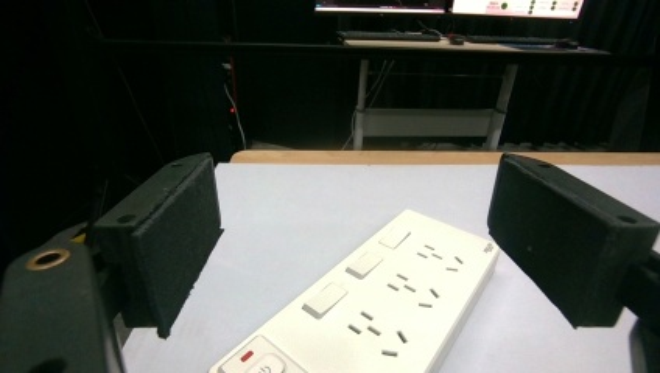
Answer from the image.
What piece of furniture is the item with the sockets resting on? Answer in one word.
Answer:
Table
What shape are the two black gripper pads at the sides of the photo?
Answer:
They are blocky and roughly rectangular.
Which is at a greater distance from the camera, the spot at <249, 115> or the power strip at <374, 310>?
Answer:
spot at <249, 115>
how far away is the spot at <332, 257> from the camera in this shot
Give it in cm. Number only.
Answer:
29.1
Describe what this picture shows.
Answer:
A white power strip with sockets and switches lies on a pale tabletop between two black gripper fingers, with a desk, keyboards and lit screens in the dark background.
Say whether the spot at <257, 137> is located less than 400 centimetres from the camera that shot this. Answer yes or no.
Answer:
Yes.
